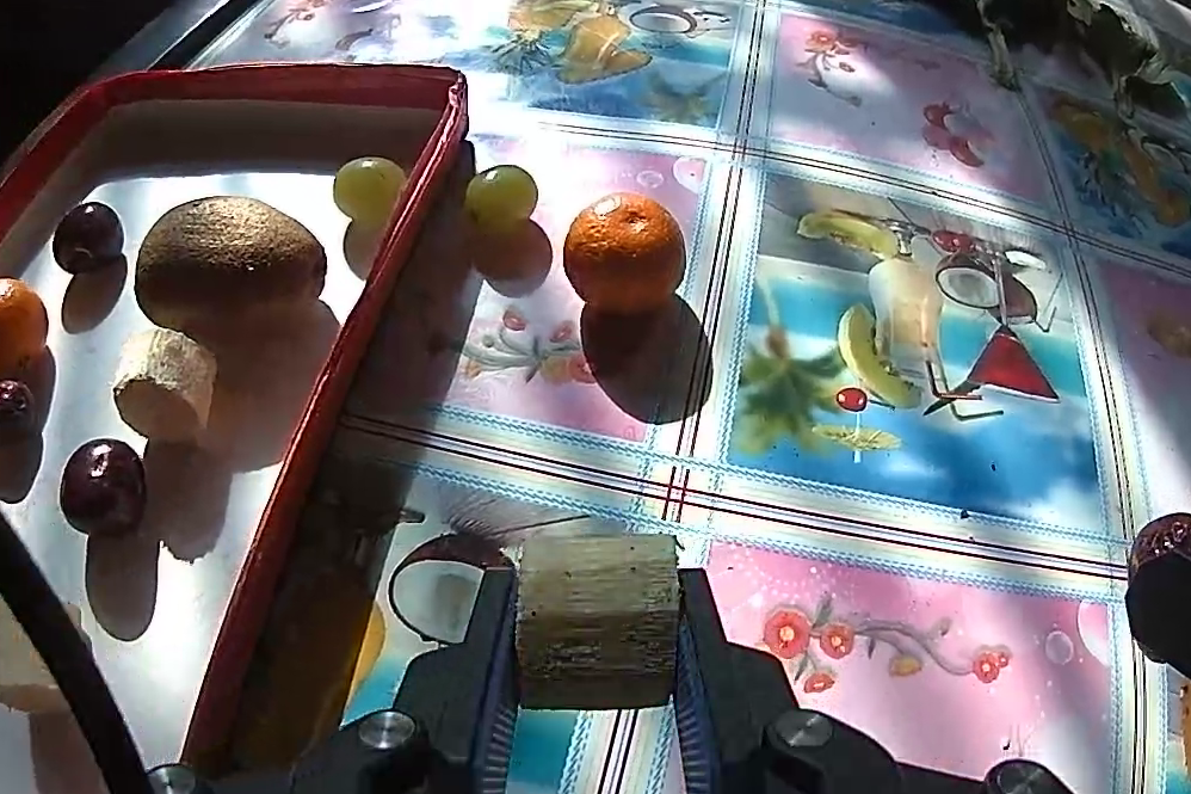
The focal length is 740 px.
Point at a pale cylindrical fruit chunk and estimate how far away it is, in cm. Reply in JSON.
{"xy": [598, 620], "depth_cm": 10.5}
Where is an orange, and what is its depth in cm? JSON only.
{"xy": [624, 252], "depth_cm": 20.5}
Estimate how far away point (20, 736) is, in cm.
14.2
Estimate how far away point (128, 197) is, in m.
0.263
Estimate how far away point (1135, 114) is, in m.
0.324
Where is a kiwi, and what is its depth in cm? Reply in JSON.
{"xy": [230, 274], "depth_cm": 19.2}
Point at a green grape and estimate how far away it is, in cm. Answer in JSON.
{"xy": [499, 196], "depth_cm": 23.4}
